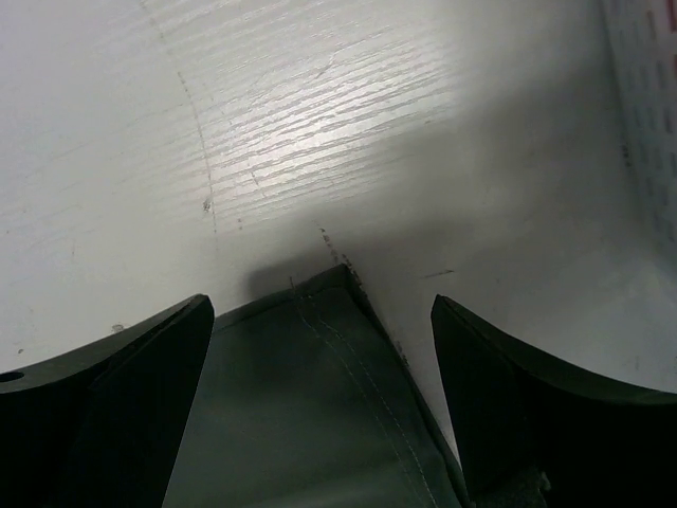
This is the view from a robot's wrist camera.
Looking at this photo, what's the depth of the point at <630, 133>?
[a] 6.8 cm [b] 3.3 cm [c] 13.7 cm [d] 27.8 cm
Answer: c
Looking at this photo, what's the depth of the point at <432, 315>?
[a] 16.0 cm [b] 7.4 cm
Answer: a
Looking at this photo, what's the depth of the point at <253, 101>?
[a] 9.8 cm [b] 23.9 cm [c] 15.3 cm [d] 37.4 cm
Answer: c
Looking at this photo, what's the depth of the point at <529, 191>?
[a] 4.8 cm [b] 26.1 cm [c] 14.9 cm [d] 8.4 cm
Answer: c
